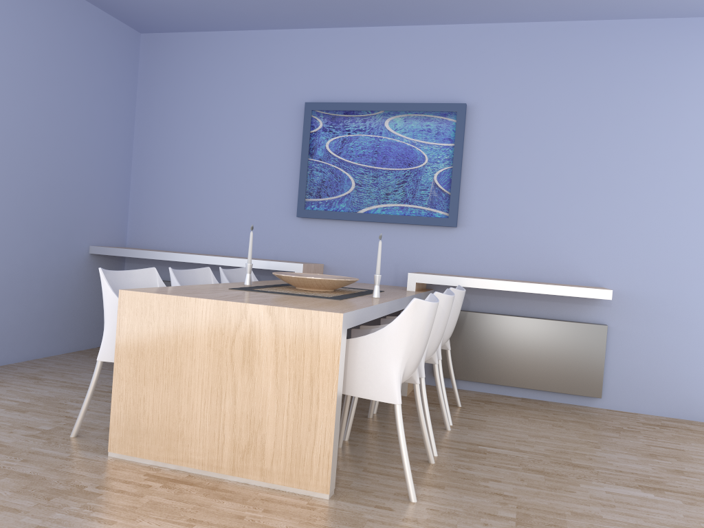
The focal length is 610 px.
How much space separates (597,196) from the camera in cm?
425

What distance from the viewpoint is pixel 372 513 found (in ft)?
7.38

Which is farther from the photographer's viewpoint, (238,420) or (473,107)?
(473,107)

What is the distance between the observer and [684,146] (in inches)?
161

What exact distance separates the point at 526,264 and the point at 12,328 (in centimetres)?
363

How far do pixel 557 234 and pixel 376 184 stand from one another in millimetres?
1369

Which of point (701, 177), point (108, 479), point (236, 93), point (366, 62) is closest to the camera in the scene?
point (108, 479)

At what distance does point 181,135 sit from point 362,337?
338 centimetres

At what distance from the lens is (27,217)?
167 inches

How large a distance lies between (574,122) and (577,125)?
31 mm

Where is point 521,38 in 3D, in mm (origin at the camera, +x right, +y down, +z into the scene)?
(1223, -1630, 4399)

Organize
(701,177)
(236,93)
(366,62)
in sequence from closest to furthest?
(701,177)
(366,62)
(236,93)

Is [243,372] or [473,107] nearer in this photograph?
[243,372]

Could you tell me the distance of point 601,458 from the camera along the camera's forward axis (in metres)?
3.12

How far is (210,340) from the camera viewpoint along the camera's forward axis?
2.48 metres

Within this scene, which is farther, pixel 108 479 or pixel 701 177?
pixel 701 177

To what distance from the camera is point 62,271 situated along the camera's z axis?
4608mm

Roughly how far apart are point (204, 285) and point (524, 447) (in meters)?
1.88

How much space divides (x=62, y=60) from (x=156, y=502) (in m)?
3.54

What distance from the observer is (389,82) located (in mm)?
4667

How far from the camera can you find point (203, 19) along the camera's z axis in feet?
15.8

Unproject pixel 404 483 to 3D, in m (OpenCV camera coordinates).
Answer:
(0.22, 0.92, 2.56)

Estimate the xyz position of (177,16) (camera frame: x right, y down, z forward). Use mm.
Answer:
(-1382, -1951, 4814)
